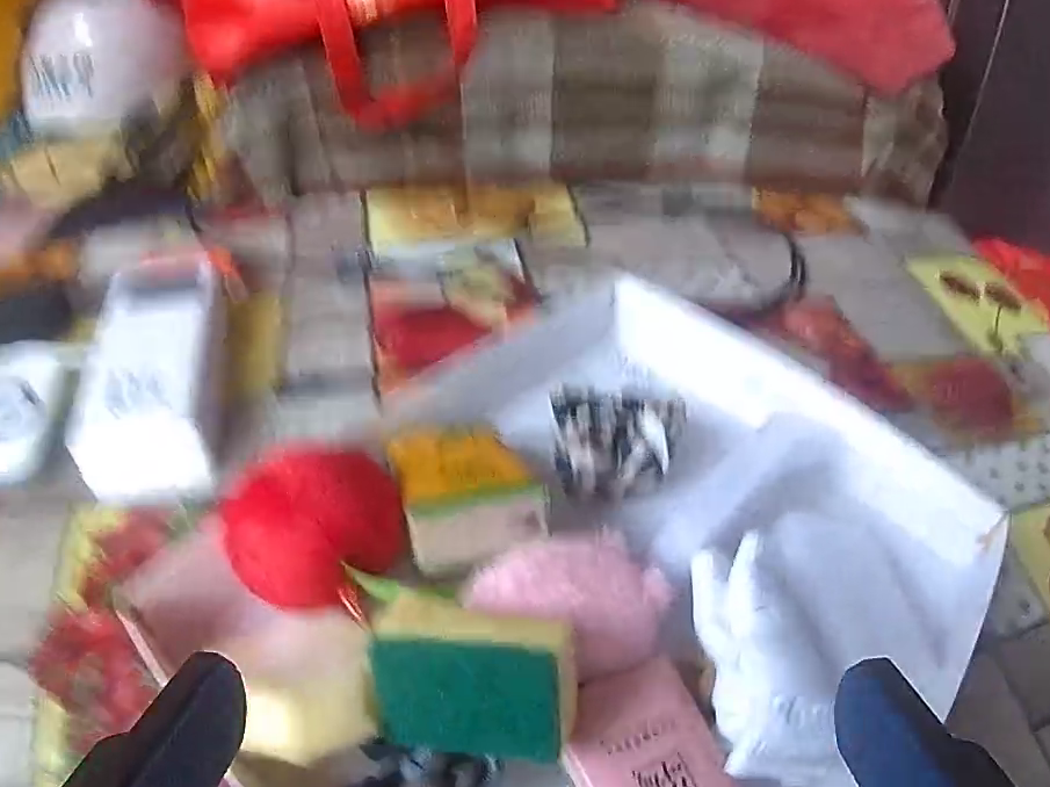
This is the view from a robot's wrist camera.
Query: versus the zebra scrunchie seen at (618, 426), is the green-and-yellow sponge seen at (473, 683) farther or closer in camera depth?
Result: closer
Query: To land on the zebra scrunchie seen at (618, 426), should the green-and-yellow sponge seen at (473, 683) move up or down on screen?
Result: up
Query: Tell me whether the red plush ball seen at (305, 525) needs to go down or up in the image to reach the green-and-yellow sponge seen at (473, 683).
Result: down
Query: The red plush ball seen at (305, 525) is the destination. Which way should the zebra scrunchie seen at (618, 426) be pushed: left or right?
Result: left
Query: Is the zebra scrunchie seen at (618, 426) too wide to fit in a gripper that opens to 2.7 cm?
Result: yes
